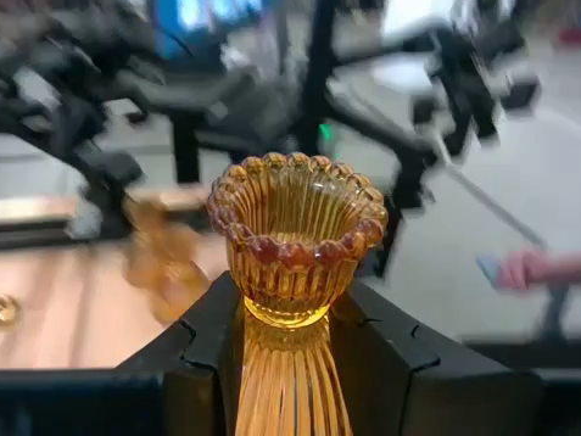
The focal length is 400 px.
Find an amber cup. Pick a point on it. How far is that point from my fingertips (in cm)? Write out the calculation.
Where the fingertips would meet: pixel (287, 289), depth ≈ 11.0 cm
Amber cup: pixel (297, 210), depth ≈ 10.3 cm
Ahead = object depth − fingertip depth = 10.3 − 11.0 = -0.7 cm
Right of the fingertips ≈ 0.2 cm
Down from the fingertips ≈ -2.2 cm
Straight-line distance = √(ahead² + right² + down²) = √((-0.7)² + 0.2² + (-2.2)²) = 2.3 cm
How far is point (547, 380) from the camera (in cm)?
3.6
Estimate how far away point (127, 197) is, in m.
0.714
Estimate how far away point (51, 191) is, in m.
2.514
